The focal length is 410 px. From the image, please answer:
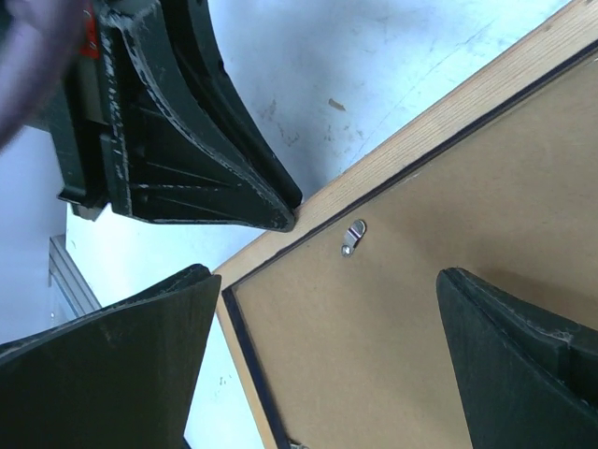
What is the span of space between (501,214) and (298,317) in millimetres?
134

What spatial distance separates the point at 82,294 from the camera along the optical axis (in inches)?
21.86

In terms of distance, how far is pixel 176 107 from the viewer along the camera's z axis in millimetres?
159

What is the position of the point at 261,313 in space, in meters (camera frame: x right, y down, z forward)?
(-0.024, 0.058, 0.268)

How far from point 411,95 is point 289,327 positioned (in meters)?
0.151

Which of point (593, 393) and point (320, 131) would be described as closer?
point (593, 393)

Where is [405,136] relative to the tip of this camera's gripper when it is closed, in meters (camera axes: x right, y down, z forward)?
(0.034, -0.054, 0.014)

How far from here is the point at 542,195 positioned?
139mm

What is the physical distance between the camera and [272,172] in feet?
0.690

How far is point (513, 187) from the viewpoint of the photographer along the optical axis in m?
0.145

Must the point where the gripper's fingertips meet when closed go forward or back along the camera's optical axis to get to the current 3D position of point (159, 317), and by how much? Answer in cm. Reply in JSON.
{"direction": "back", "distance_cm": 4.4}

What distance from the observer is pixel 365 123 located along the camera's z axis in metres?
0.201

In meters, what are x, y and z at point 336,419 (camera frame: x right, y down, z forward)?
(0.022, 0.112, 0.231)

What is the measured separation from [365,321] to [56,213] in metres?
0.554

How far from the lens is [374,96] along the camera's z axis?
0.640 feet

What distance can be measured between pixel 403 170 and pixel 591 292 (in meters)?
0.083

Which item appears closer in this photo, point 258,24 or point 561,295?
point 561,295

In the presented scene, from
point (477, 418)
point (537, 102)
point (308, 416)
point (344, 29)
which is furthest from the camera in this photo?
point (308, 416)

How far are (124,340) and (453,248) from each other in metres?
0.128

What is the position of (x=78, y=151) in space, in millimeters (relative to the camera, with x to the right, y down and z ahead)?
(-89, -30, 172)

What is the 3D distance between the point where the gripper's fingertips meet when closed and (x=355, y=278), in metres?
0.061

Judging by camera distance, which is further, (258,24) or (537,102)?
(258,24)

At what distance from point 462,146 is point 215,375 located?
0.276 metres

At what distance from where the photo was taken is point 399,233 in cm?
18.5

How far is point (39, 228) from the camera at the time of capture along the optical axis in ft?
1.970

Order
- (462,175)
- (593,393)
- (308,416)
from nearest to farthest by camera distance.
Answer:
(593,393), (462,175), (308,416)

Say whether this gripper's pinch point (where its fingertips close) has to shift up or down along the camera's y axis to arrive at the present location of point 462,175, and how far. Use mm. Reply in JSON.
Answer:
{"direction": "up", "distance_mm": 38}
